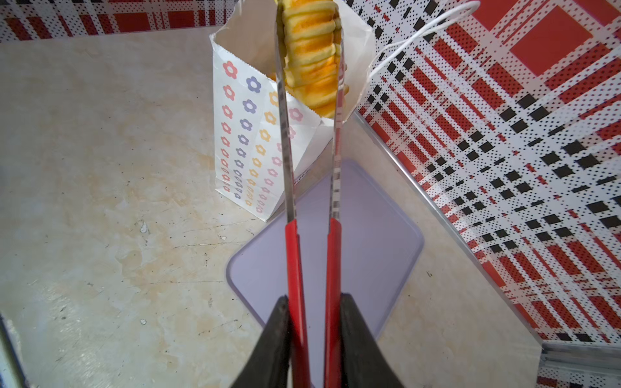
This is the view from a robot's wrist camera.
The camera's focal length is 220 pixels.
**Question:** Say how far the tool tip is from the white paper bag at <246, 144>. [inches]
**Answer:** approximately 8.1 inches

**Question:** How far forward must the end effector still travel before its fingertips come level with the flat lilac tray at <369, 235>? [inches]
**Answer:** approximately 12.6 inches

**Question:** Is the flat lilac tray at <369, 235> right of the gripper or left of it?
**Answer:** right

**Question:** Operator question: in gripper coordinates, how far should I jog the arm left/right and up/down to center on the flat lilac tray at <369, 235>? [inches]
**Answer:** right 4.9 inches and down 8.2 inches

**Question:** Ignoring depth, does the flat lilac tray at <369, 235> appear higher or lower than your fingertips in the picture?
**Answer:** higher

